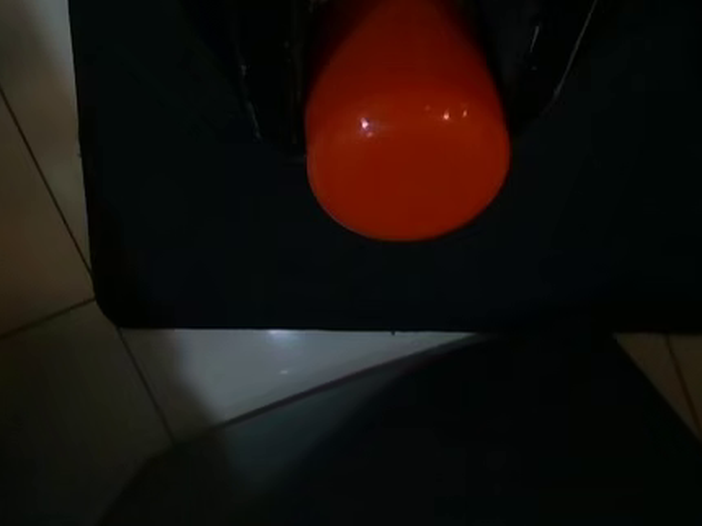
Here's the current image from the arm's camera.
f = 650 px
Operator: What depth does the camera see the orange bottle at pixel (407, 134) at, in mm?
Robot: 70 mm
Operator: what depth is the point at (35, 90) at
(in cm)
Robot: 69.5 cm
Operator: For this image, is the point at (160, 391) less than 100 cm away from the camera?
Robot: yes
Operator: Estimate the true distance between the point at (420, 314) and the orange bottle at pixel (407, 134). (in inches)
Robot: 26.6 in
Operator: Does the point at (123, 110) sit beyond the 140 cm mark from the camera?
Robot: no
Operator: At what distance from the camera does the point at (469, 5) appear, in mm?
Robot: 79 mm
